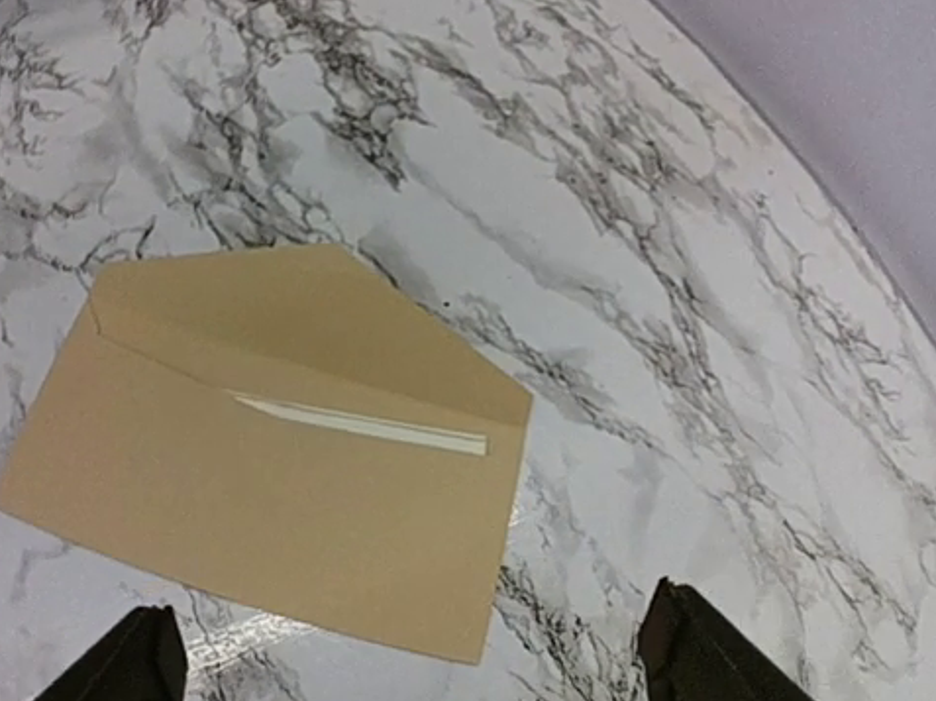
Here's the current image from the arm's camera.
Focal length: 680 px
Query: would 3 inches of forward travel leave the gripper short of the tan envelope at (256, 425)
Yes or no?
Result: Yes.
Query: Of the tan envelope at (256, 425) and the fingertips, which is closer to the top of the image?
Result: The tan envelope at (256, 425).
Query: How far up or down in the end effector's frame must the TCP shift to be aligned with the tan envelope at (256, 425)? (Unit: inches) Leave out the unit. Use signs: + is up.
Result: -3.5
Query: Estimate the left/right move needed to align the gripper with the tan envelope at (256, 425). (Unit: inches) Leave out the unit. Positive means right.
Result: -2.4
